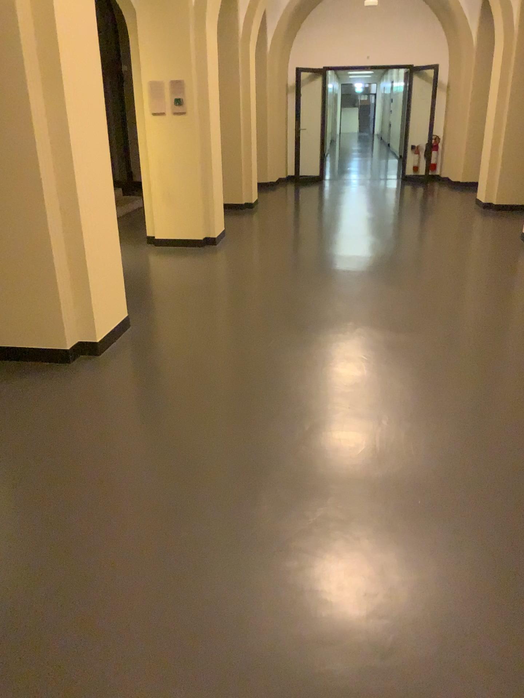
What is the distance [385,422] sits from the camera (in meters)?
2.79

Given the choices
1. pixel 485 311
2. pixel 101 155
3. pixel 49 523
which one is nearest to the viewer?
pixel 49 523

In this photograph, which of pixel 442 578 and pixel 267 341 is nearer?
pixel 442 578

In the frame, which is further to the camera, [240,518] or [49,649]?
[240,518]

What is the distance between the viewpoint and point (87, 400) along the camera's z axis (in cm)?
301

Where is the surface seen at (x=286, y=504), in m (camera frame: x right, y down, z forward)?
(0.10, 0.63, 2.22)

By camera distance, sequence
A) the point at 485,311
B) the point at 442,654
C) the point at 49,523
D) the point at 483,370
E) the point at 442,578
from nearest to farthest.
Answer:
the point at 442,654
the point at 442,578
the point at 49,523
the point at 483,370
the point at 485,311

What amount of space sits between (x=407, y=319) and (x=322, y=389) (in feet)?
4.37

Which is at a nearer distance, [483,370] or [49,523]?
[49,523]

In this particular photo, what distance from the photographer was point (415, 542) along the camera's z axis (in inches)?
79.2

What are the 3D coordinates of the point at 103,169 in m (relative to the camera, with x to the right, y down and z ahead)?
(-0.97, -1.07, 3.57)

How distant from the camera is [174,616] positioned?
173 centimetres

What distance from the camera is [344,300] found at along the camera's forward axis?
14.9 ft

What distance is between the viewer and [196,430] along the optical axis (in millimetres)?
2729

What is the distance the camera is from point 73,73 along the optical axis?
317 centimetres

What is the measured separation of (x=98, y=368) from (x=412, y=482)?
1.93 metres

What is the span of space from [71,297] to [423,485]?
228 centimetres

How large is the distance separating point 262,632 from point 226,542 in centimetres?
40

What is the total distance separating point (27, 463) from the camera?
2.49 m

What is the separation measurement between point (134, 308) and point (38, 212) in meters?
1.34

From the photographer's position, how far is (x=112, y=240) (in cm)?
374

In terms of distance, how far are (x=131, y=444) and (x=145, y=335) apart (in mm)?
1380

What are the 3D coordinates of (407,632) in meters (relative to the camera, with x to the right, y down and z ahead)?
(0.42, 0.84, 1.67)
